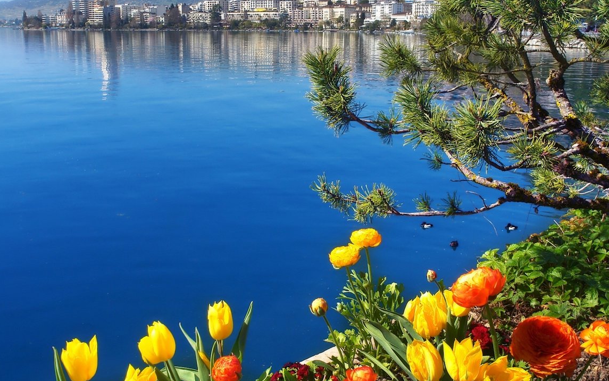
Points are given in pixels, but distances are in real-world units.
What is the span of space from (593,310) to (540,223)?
212cm

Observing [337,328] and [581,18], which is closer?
[581,18]

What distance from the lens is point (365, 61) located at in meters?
18.9

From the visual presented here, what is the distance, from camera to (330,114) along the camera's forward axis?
2.50 m

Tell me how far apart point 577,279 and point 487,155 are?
3.03ft

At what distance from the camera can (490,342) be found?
2095 millimetres

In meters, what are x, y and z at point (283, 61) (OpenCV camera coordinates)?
(-0.75, -4.52, 19.71)

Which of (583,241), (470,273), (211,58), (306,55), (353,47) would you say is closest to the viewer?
(470,273)

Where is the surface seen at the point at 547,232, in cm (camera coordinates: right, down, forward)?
(144, 25, 344)

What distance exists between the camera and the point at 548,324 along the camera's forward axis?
4.10 feet

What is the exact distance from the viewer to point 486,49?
2.84 m

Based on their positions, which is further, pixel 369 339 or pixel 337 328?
pixel 337 328

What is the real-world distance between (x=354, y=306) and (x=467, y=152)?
0.72 m

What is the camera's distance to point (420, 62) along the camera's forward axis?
114 inches

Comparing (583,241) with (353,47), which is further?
(353,47)

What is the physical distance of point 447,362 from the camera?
1.01 m

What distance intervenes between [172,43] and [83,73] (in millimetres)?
21412

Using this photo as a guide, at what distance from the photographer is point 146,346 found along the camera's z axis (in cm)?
114

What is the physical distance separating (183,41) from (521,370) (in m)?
40.3

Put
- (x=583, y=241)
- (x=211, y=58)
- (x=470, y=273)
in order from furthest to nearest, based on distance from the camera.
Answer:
(x=211, y=58)
(x=583, y=241)
(x=470, y=273)

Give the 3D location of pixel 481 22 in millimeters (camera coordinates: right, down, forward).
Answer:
(890, -848, 2894)

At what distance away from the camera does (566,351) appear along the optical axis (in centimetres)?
121

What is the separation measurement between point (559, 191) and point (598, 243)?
0.88m
